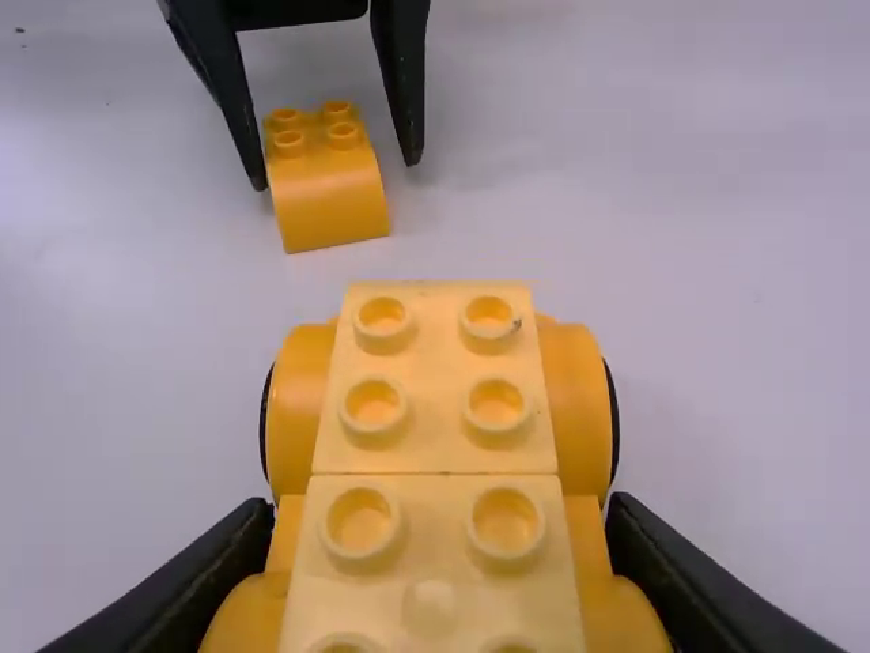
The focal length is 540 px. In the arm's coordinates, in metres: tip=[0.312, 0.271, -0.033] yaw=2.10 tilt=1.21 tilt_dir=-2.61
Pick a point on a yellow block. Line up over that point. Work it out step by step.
Yellow block: pixel (321, 163)
Where the gripper would land: (440, 528)
Error right in the image ~ -0.034 m
Error up in the image ~ 0.102 m
Image right, in the arm's axes = (cos(yaw), sin(yaw)) = (cos(2.10), sin(2.10)) = (-0.505, 0.863)
Image up, in the arm's axes = (-sin(yaw), cos(yaw)) = (-0.863, -0.505)
Move = error right * image right + error up * image up = -0.034 * (-0.505, 0.863) + 0.102 * (-0.863, -0.505) = (-0.071, -0.081) m
Target = tip + move = (0.312, 0.271) + (-0.071, -0.081) = (0.241, 0.190) m
Distance to move = sqrt((-0.071)**2 + (-0.081)**2) = 0.108 m
Already lined up (within 0.02 m)? 0.108 >= 0.02, so no
